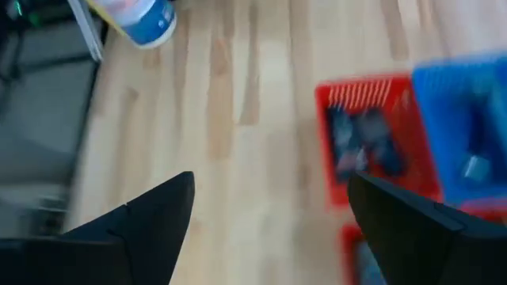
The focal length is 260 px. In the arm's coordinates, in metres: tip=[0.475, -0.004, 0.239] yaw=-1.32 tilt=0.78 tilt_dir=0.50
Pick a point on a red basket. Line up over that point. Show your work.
Red basket: pixel (383, 91)
Where the gripper would land: (305, 226)
Error right in the picture ≈ 0.111 m
Error up in the picture ≈ 0.158 m
Picture right, in the arm's axes = (cos(yaw), sin(yaw)) = (cos(-1.32), sin(-1.32)) = (0.248, -0.969)
Picture up, in the arm's axes = (-sin(yaw), cos(yaw)) = (0.969, 0.248)
Move = error right × picture right + error up × picture up = 0.111 × (0.248, -0.969) + 0.158 × (0.969, 0.248) = (0.181, -0.068) m
New position = tip + move = (0.475, -0.004) + (0.181, -0.068) = (0.656, -0.072) m
Distance to move = √(0.181² + (-0.068)²) = 0.193 m
Lined up to begin with (within 0.02 m)? 0.193 ≥ 0.02, so no
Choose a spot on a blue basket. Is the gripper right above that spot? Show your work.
Blue basket: pixel (444, 79)
Where the gripper would land: (305, 226)
Error right in the picture ≈ 0.174 m
Error up in the picture ≈ 0.156 m
Picture right, in the arm's axes = (cos(yaw), sin(yaw)) = (cos(-1.32), sin(-1.32)) = (0.248, -0.969)
Picture up, in the arm's axes = (-sin(yaw), cos(yaw)) = (0.969, 0.248)
Move = error right × picture right + error up × picture up = 0.174 × (0.248, -0.969) + 0.156 × (0.969, 0.248) = (0.194, -0.130) m
New position = tip + move = (0.475, -0.004) + (0.194, -0.130) = (0.669, -0.134) m
Distance to move = √(0.194² + (-0.130)²) = 0.234 m
Lined up (within 0.02 m)? 0.234 ≥ 0.02, so no
